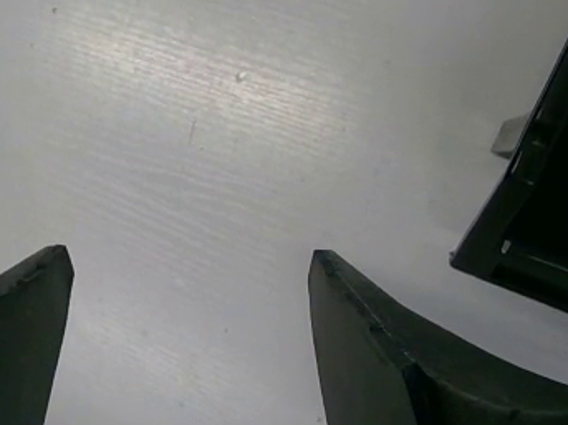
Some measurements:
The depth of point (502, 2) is 28.6 centimeters.
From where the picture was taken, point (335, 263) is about 13.6 centimeters away.
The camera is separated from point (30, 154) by 33.4 centimeters.
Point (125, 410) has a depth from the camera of 33.3 centimeters.
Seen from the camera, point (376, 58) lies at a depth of 29.8 centimeters.
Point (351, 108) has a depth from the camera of 30.1 centimeters.
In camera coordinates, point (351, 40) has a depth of 29.9 centimeters.
